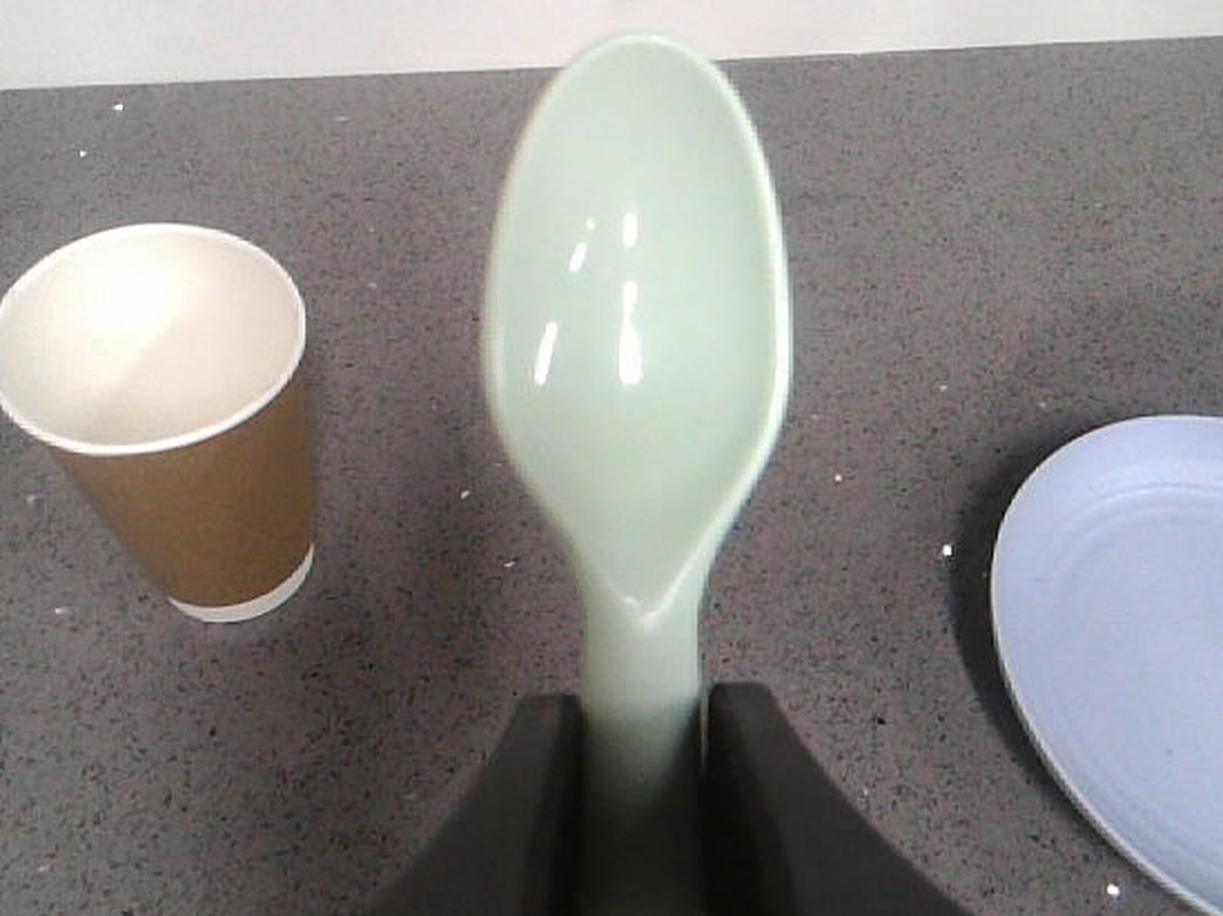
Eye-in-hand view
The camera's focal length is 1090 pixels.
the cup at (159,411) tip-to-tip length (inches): 5.0
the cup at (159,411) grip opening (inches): 3.3
